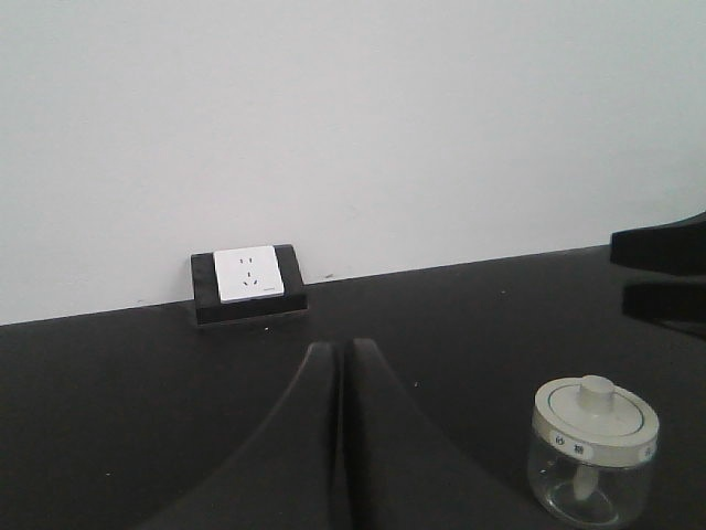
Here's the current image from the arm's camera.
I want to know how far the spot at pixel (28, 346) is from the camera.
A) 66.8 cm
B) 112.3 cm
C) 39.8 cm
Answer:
A
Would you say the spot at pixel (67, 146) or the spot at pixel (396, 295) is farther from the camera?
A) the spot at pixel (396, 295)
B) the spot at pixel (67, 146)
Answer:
A
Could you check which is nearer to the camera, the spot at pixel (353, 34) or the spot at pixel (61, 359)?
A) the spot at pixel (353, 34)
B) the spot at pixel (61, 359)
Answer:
B
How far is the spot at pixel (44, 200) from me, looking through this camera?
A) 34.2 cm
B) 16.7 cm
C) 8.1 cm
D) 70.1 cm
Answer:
D
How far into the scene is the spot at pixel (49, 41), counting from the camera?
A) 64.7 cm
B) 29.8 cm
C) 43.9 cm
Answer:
A
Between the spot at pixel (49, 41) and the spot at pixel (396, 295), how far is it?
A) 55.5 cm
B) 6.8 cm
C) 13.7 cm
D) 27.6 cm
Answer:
A
